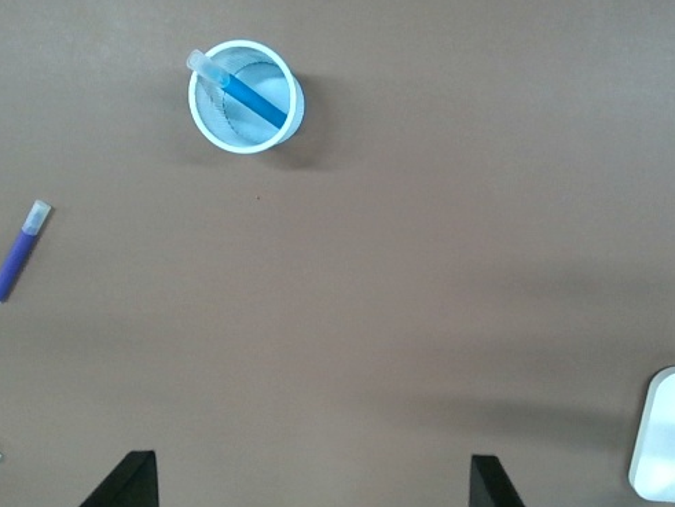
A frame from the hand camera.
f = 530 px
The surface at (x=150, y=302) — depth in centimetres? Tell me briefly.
About 59.4cm from the camera.

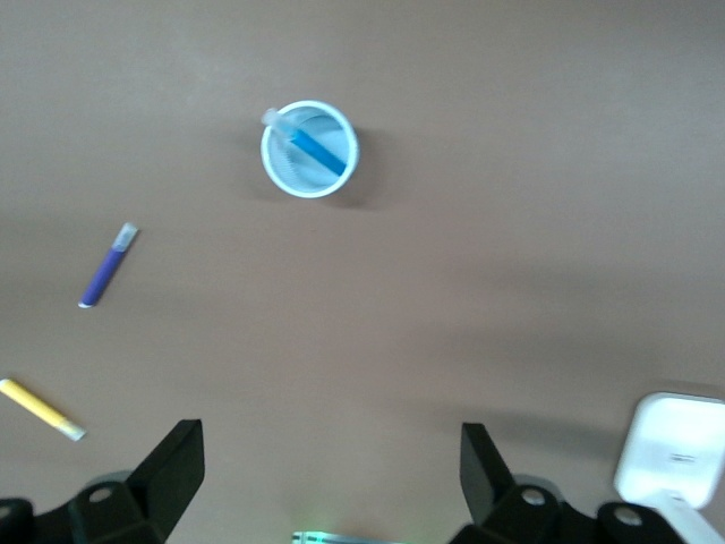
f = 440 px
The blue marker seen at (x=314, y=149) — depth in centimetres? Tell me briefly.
About 45.1cm from the camera.

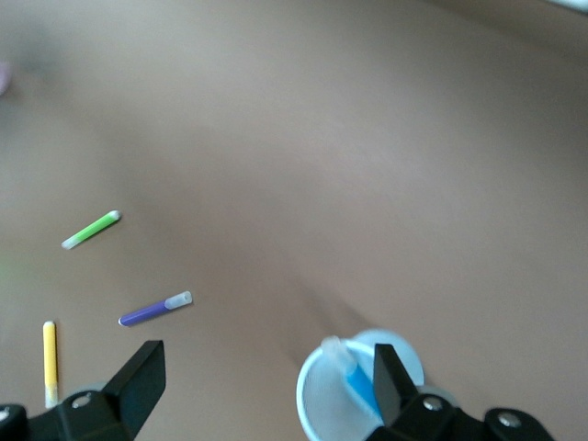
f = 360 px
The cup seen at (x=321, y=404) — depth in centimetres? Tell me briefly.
About 30.4cm from the camera.

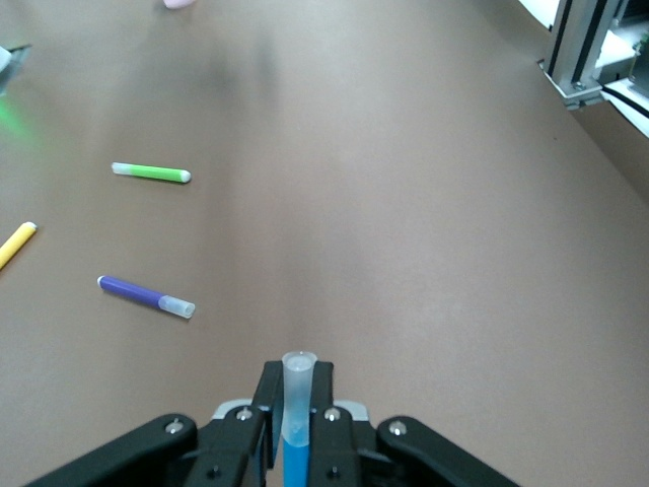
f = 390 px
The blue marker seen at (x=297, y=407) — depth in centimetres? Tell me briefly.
About 15.5cm from the camera.

